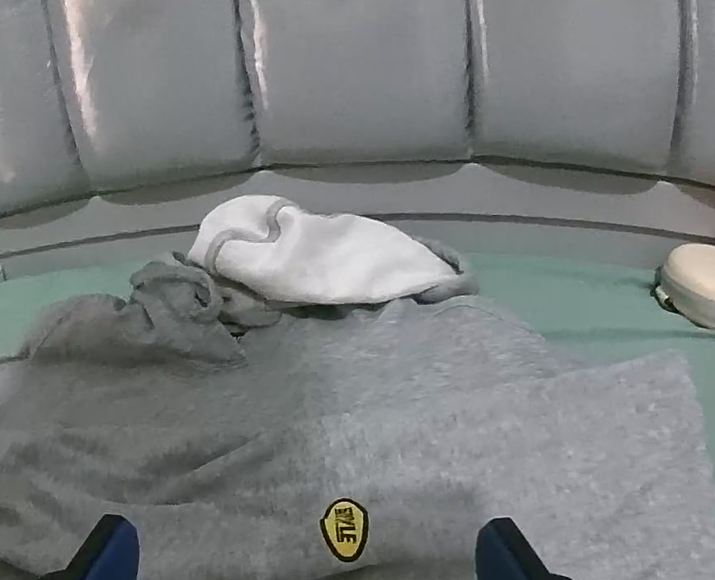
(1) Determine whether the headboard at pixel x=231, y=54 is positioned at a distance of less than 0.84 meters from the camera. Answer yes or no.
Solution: Yes.
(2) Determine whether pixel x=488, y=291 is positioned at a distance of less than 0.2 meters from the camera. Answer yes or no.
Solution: No.
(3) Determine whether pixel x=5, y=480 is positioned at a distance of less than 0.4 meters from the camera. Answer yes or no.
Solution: Yes.
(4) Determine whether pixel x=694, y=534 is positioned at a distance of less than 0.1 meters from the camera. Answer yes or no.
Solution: No.
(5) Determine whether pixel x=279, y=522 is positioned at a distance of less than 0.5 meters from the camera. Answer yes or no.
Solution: Yes.
